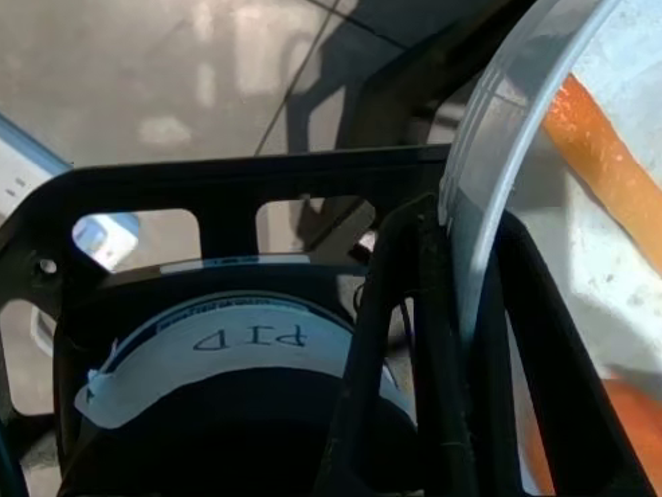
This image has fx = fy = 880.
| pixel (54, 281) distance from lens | 24.6 cm. |
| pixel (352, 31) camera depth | 68.9 cm. |
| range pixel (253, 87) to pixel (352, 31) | 9.1 cm. |
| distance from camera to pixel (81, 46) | 67.0 cm. |
